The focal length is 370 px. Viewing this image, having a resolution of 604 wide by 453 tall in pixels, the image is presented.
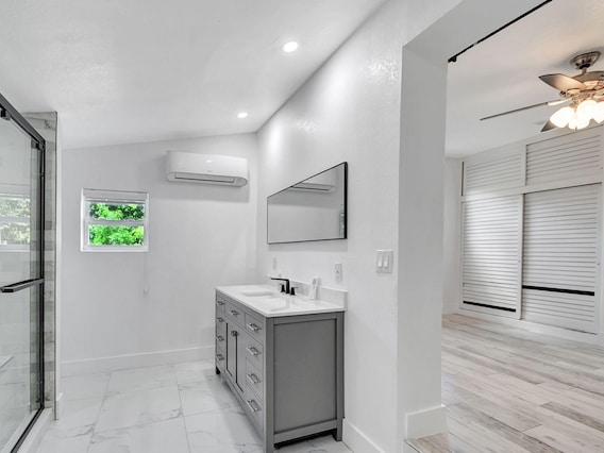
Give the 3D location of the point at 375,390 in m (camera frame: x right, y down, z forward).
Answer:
(0.42, 0.94, 2.14)

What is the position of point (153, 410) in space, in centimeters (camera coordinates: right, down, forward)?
(-114, 142, 280)

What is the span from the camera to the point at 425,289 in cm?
207

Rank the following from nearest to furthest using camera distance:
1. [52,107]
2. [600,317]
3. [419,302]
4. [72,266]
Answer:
[419,302] < [52,107] < [72,266] < [600,317]

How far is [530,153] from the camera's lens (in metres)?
5.03

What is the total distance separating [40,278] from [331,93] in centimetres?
247

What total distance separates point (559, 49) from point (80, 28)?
121 inches

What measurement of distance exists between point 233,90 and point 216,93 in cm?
14

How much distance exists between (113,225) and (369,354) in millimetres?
2986

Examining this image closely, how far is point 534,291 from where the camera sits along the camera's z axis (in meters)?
4.96

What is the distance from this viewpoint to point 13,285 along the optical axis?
2122 mm

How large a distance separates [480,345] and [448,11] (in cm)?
365

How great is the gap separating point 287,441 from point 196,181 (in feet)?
8.89

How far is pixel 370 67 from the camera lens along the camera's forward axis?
2.30 meters

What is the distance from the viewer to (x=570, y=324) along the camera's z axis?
14.8 ft

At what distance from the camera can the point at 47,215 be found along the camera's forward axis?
8.59 feet

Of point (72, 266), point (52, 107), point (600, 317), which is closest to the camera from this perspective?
point (52, 107)

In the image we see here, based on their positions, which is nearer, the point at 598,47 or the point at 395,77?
the point at 395,77

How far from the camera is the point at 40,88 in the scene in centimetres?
227

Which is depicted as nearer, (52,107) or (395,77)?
(395,77)

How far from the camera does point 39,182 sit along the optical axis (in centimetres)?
259

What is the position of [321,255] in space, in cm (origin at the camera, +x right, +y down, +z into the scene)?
(15, 23, 287)

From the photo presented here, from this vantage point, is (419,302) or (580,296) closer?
(419,302)
